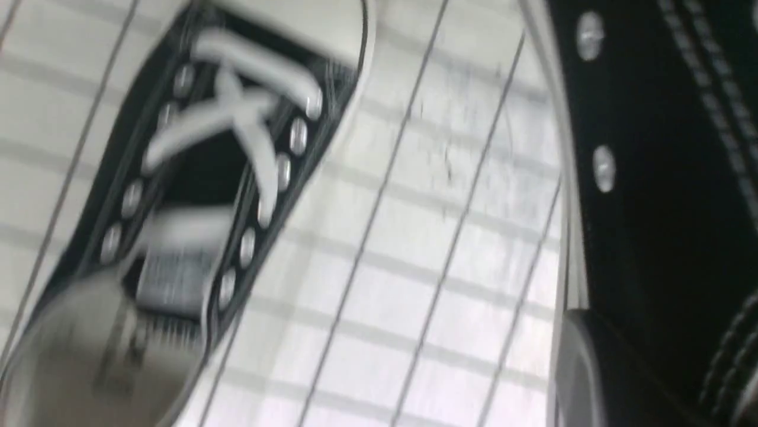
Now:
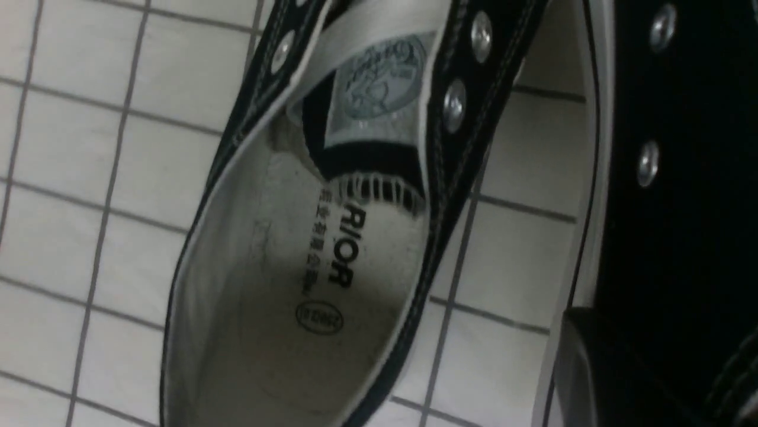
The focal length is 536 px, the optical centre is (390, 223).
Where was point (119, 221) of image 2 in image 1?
out of view
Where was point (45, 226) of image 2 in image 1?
out of view
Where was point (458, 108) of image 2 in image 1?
[232, 289]
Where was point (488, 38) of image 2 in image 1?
[255, 245]
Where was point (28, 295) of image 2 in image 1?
out of view
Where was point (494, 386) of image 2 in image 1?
out of view
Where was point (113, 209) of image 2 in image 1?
out of view
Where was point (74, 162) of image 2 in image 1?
out of view
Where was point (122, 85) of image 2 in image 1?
out of view
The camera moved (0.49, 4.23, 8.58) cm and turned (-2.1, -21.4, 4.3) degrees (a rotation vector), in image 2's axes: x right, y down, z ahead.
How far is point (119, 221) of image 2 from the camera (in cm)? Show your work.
Same point in image 1: out of view, so can't triangulate
Depth ≈ 22.1 cm
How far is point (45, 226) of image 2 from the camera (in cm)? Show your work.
Same point in image 1: out of view, so can't triangulate
Depth ≈ 22.8 cm
